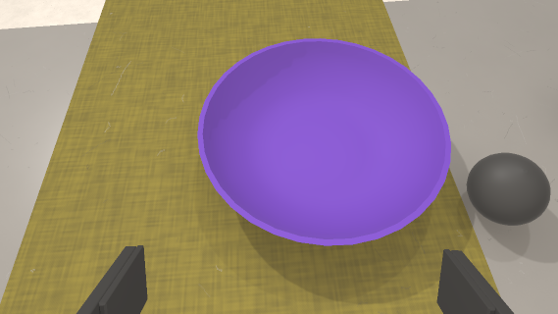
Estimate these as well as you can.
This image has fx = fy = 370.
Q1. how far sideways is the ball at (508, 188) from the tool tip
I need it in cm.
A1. From here, 11.3 centimeters right.

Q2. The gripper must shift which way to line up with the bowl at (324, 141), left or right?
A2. That's right.

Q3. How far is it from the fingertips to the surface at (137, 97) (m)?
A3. Roughly 0.214 meters.

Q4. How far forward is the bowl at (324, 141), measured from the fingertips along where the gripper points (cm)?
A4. I'd say 14.8 centimeters.

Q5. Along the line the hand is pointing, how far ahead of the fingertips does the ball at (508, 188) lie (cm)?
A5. Roughly 8.9 centimeters ahead of the tips.

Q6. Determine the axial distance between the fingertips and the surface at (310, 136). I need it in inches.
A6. Estimated 5.9 inches.

